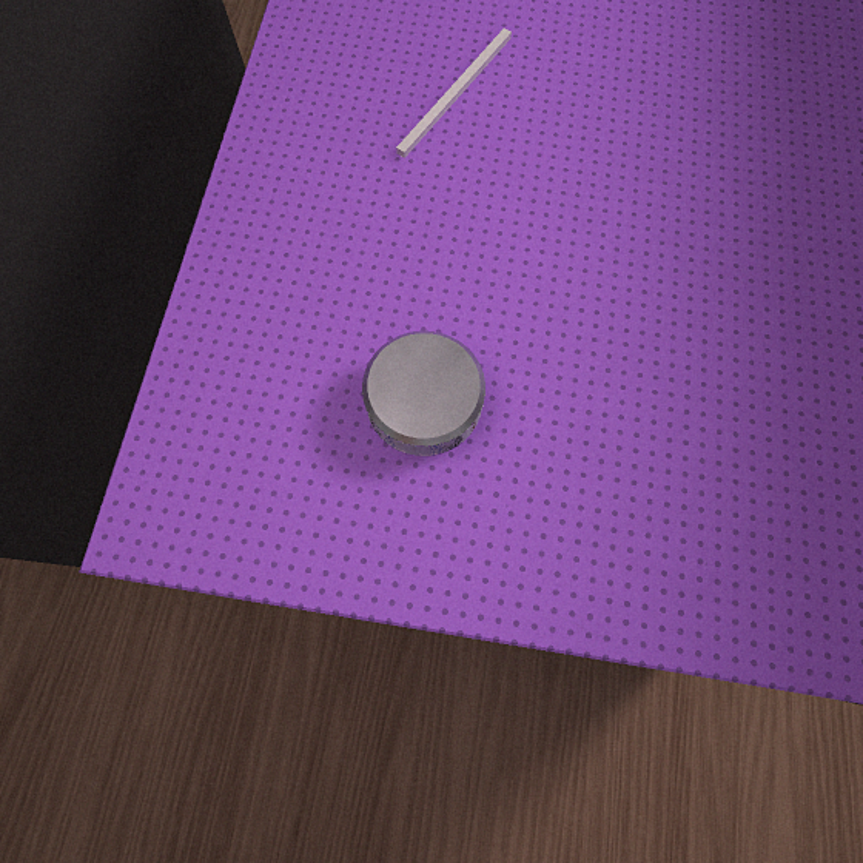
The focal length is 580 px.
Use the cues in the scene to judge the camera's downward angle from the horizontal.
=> About 73 degrees
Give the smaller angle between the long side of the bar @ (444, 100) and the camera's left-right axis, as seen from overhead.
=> About 55 degrees
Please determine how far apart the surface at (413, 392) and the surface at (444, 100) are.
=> About 28.4 centimeters
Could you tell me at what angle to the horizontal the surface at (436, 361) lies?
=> About 0 degrees
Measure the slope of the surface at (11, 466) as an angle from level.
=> About 90 degrees
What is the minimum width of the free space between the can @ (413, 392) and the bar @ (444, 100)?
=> About 17.9 centimeters
